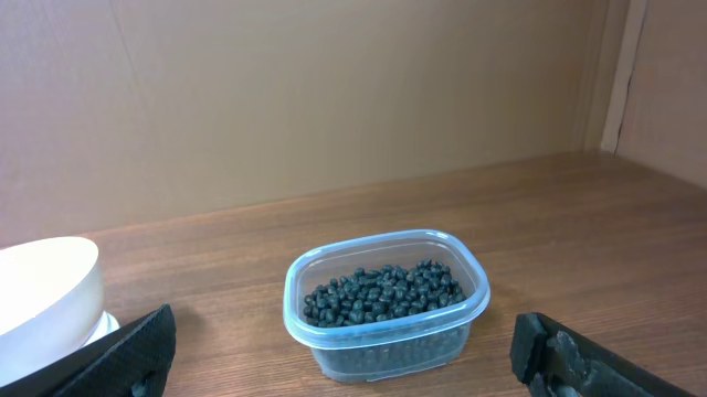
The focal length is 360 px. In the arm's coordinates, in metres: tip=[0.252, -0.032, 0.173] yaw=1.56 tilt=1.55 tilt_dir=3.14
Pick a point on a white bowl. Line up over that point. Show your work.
White bowl: at (52, 315)
Spot straight below the gripper: below the picture
Offset right in the picture ≈ -0.240 m
Offset up in the picture ≈ 0.130 m
Picture right, in the arm's axes = (cos(yaw), sin(yaw)) = (cos(1.56), sin(1.56)) = (0.011, 1.000)
Picture up, in the arm's axes = (-sin(yaw), cos(yaw)) = (-1.000, 0.011)
Move = offset right × picture right + offset up × picture up = -0.240 × (0.011, 1.000) + 0.130 × (-1.000, 0.011) = (-0.133, -0.239) m
Goal = tip + move = (0.252, -0.032) + (-0.133, -0.239) = (0.119, -0.271) m
Distance to move = √((-0.133)² + (-0.239)²) = 0.274 m
Lined up to begin with (within 0.02 m)? 0.274 ≥ 0.02, so no
